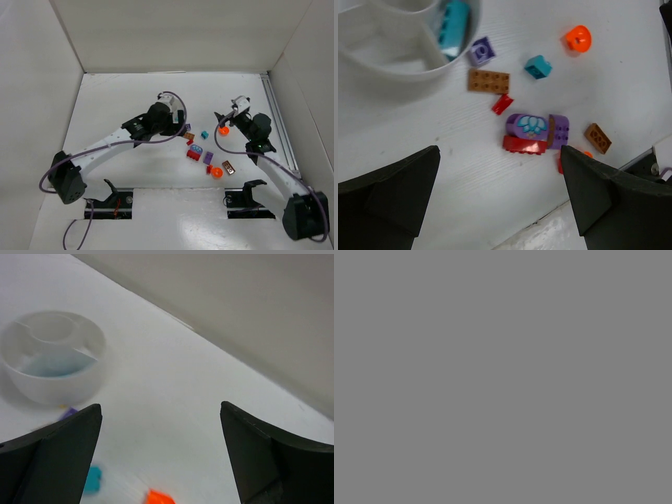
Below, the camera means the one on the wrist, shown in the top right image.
gripper lateral delta to the brown plate at <489, 80> ... left 1.9 centimeters
the teal brick at <453, 24> L/R ... left
TCP to the brown plate at <489, 80> along tool axis ... 16.4 centimeters
the brown brick at <598, 138> offset from gripper (L/R) ... right 19.0 centimeters
